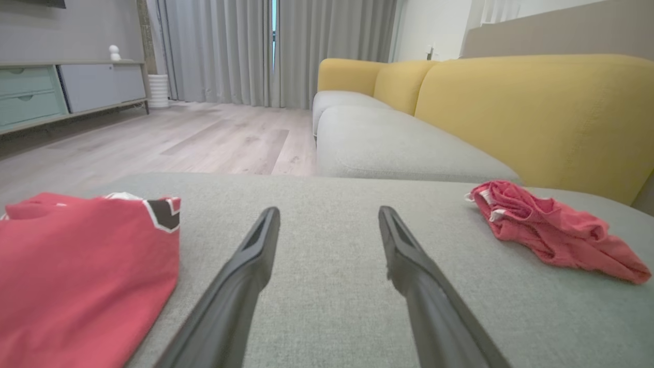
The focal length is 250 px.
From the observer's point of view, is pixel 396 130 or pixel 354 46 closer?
pixel 396 130

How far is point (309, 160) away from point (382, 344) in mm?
1533

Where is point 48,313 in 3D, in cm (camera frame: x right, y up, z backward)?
(-18.6, -8.6, -15.4)

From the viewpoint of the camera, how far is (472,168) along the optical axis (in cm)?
70.0

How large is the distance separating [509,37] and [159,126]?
2.536 metres

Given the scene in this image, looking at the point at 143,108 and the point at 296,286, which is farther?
the point at 143,108

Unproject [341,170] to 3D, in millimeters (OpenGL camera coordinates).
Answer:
(38, 36, -680)

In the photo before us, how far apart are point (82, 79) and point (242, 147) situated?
1.223 metres

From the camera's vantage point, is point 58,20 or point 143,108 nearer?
point 58,20

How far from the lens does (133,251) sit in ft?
0.597

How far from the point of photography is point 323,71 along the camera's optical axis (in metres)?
2.701

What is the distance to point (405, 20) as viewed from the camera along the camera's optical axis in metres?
2.826

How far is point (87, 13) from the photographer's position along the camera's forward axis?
6.930 ft

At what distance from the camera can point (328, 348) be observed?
0.177 m

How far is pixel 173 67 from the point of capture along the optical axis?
3.314 metres

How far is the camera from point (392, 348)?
7.08 inches

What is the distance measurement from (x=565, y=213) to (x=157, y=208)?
39.2 cm

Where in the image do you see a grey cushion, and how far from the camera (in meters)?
(328, 318), 0.197 meters
